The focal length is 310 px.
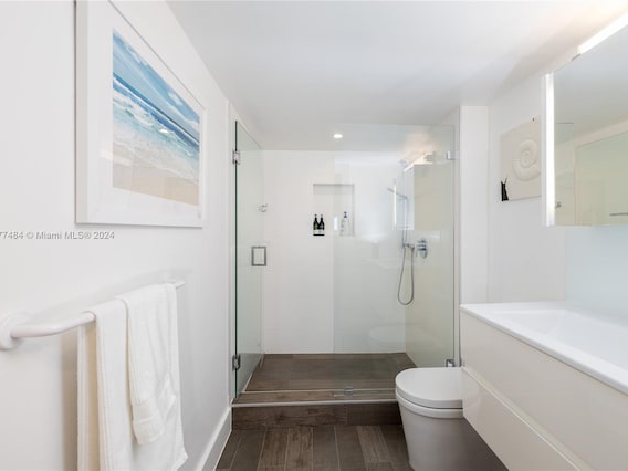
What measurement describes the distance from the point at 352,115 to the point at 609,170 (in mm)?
1587

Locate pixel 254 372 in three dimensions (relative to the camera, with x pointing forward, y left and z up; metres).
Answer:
(2.67, 0.51, -1.18)

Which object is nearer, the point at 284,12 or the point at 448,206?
the point at 284,12

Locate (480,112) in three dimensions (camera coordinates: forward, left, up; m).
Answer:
(2.12, -1.18, 0.87)

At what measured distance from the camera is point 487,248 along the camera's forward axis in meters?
2.15

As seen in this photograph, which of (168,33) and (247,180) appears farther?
(247,180)

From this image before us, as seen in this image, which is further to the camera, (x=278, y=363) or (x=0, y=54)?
(x=278, y=363)

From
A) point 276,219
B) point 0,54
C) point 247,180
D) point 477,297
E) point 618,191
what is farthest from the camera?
point 276,219

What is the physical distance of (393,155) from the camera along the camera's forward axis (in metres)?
2.48

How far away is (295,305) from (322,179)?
4.19ft

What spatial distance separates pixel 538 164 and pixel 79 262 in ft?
6.78

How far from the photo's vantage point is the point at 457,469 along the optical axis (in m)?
1.57

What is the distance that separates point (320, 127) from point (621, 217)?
6.46ft

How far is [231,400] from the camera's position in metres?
2.16

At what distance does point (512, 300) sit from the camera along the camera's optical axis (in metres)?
1.89

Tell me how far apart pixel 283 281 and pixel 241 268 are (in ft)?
2.61

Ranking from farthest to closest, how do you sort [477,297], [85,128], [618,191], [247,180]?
[247,180]
[477,297]
[618,191]
[85,128]

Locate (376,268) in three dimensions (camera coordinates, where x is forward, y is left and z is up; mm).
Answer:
(2558, -531, -274)

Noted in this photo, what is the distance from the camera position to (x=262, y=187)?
10.1 feet

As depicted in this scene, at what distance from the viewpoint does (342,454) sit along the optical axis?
6.09 feet

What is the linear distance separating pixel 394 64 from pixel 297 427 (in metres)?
2.37

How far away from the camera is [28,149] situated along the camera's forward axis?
655 millimetres

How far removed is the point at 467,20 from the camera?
48.7 inches
